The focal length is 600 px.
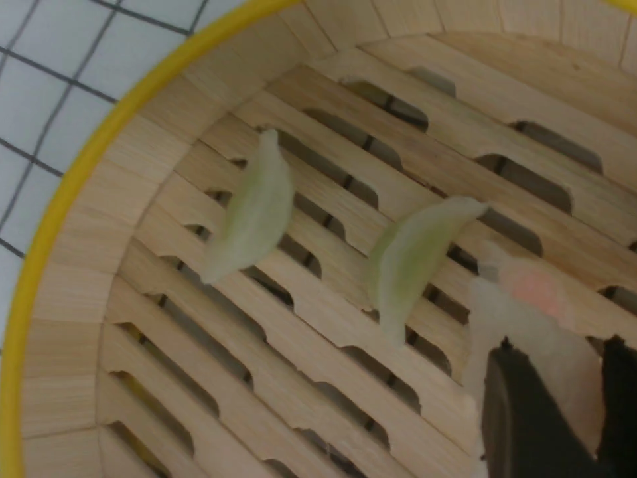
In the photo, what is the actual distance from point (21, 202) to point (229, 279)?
0.123m

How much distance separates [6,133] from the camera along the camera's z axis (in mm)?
281

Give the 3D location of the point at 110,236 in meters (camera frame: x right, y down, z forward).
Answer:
(-0.071, -0.001, 0.207)

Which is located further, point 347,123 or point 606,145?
point 347,123

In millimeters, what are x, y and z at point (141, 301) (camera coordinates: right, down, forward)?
(-62, 22, 213)

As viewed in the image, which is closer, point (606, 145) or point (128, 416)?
point (606, 145)

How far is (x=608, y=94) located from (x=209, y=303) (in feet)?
0.462

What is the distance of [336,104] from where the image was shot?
205mm

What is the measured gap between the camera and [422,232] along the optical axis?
0.175 m

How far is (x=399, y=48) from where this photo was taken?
0.199m

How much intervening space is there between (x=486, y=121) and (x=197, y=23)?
127 mm

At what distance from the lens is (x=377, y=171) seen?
0.195 metres

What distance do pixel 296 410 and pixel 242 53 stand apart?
115mm

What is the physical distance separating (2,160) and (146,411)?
0.148 m

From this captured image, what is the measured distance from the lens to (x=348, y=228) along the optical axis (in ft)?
0.642

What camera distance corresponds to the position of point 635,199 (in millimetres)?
164

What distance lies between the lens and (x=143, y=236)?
216mm

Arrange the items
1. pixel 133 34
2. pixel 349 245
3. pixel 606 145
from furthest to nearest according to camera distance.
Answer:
pixel 133 34 > pixel 349 245 > pixel 606 145

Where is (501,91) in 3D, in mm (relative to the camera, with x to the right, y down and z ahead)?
(56, -45, 185)

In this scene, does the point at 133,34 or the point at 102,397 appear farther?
the point at 133,34

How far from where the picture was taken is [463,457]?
16.6cm

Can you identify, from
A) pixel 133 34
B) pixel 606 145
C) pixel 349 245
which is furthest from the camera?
pixel 133 34

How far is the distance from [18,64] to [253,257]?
0.562 ft
